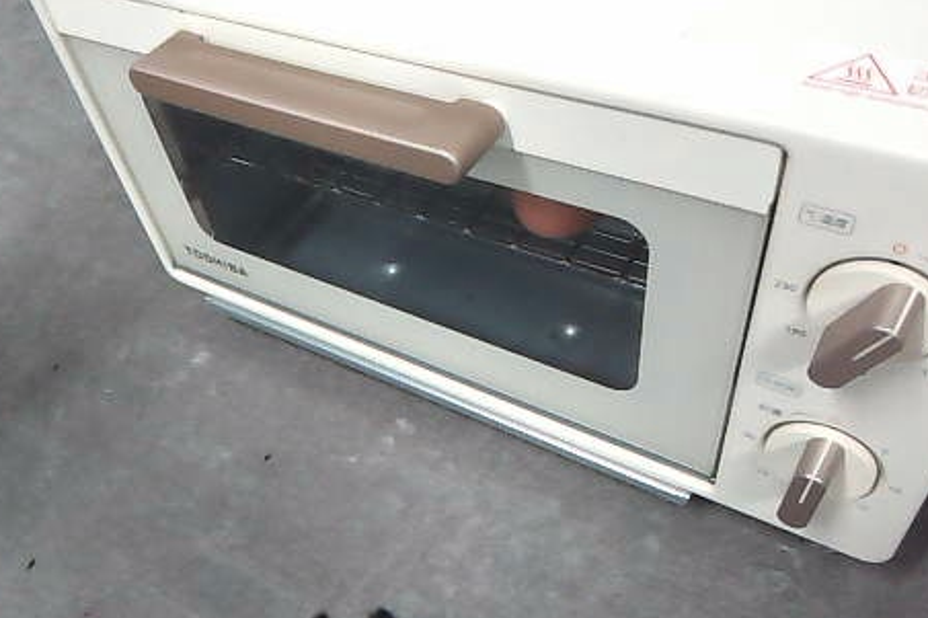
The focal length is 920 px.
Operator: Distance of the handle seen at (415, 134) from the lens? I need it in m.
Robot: 0.28
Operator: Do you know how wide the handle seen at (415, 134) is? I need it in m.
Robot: 0.02
